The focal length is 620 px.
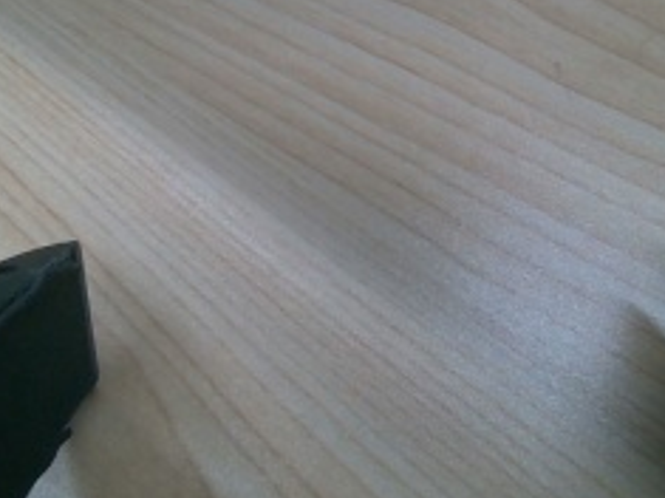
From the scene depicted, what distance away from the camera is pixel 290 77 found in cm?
13.5

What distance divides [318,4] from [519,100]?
0.174ft

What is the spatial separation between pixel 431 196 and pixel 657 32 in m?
0.07

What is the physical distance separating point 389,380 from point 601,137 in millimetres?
68

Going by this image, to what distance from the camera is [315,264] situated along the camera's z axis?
115 millimetres

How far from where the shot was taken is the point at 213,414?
10.3cm

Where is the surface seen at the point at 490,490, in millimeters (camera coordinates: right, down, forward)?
(25, 37, 97)

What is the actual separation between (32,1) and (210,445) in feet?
0.38

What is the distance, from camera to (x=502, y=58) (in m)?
0.14

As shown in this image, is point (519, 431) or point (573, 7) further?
point (573, 7)

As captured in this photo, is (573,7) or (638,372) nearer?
(638,372)

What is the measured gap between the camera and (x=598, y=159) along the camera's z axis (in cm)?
12.4

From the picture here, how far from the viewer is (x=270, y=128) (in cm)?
12.9

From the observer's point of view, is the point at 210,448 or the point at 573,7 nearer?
the point at 210,448

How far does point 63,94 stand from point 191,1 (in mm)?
38

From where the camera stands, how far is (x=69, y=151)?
5.04 inches

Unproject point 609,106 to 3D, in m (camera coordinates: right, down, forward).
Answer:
(0.060, -0.031, 0.130)

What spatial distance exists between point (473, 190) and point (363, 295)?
0.03m

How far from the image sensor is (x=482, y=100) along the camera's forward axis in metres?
0.13

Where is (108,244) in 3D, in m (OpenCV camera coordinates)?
(-0.043, -0.001, 0.118)

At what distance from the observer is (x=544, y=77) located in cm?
13.4
